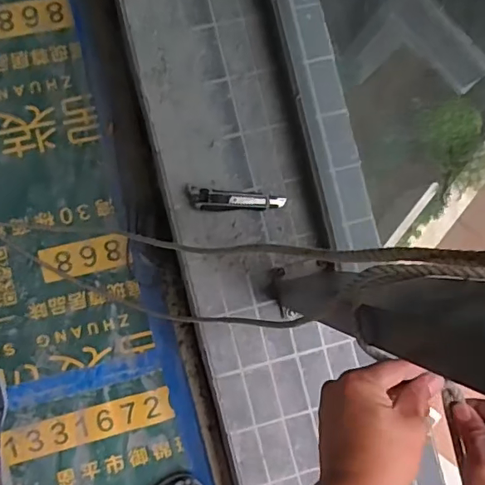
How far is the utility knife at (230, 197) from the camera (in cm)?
87.0
